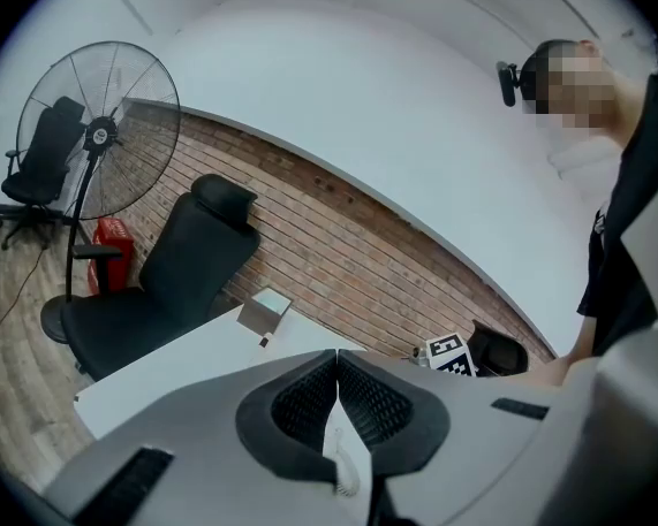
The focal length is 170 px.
### Determine whether pixel column 416, row 197 is positioned farther from the camera than pixel column 355, row 235. Yes or no?
No.

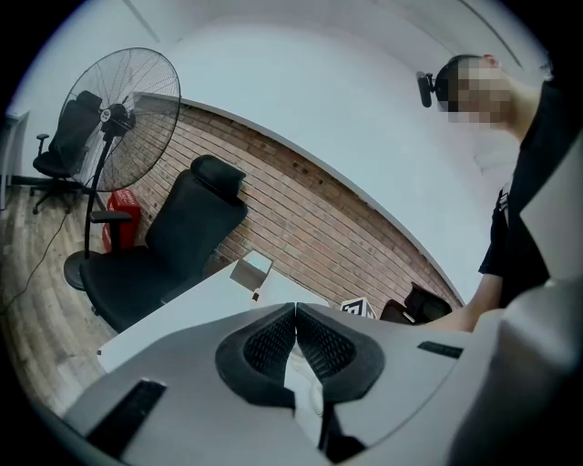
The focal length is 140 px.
### Determine whether pixel column 211, row 147 is positioned farther from the camera than pixel column 324, row 112. Yes or no?
Yes.

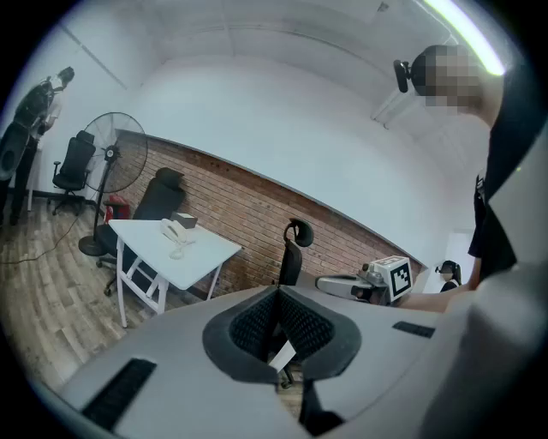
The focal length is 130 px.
### Determine whether pixel column 216, row 255 is positioned farther from the camera than pixel column 360, row 262. Yes or no?
No.

